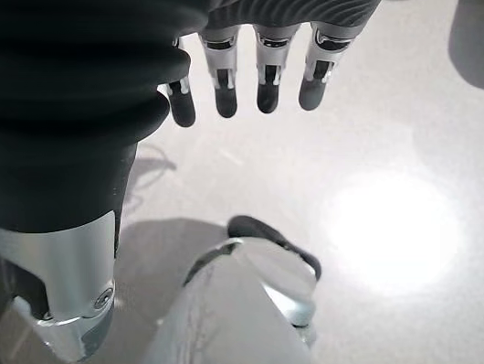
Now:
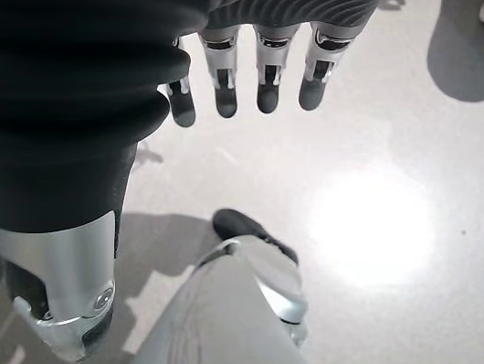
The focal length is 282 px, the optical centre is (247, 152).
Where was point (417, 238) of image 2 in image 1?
[450, 241]
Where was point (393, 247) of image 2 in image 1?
[423, 252]
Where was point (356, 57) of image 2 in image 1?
[370, 50]
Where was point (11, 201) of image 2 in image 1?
on the gripper
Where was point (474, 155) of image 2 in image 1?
out of view
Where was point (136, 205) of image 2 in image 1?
[149, 213]
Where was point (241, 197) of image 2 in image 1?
[256, 202]
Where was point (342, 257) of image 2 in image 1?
[368, 264]
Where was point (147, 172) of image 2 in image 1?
[159, 179]
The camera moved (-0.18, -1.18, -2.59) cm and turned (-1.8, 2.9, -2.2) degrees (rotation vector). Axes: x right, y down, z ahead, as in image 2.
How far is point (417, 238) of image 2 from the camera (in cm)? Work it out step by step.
Same point in image 1: (450, 241)
Lens distortion: small
Corrected for the turn = (450, 241) rotated by (1.8, -2.9, 2.2) degrees = (424, 236)
Shift in x = 424 - 417 = 7 px, too small to triangulate
Depth: about 60.9 cm
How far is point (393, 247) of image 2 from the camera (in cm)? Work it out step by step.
Same point in image 1: (423, 252)
Lens distortion: small
Corrected for the turn = (423, 252) rotated by (1.8, -2.9, 2.2) degrees = (398, 246)
Shift in x = 398 - 393 = 5 px, too small to triangulate
Depth: about 60.8 cm
